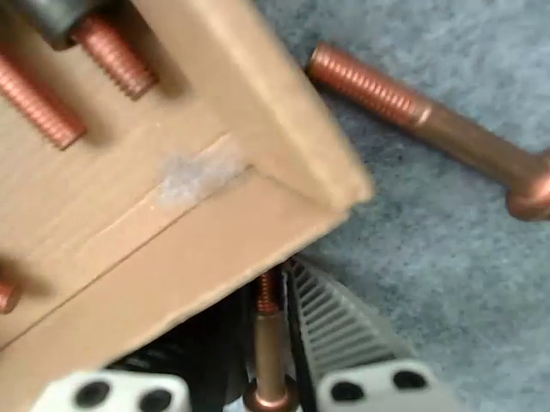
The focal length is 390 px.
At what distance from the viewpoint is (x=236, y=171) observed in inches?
4.08

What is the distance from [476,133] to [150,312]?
0.09 metres

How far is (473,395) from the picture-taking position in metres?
0.15

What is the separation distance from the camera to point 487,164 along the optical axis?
0.10m

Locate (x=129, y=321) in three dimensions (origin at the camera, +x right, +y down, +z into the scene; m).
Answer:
(-0.032, 0.025, 0.085)

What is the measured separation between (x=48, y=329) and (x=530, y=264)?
14.9cm

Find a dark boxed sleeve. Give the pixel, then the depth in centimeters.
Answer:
[56, 17], 7.6 centimeters

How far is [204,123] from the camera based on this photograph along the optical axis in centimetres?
10.0

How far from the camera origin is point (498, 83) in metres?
0.10

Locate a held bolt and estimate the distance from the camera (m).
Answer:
(268,361), 0.120 m

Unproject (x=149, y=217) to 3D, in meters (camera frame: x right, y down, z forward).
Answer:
(-0.036, 0.003, 0.112)

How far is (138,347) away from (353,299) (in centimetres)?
5.3

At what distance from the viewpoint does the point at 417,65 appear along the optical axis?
3.70 inches

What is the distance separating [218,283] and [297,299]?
0.04 m

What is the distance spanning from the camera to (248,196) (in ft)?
0.30

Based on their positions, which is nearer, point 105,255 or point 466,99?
point 466,99

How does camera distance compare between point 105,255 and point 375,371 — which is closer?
point 375,371

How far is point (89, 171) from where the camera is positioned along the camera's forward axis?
10.7 cm
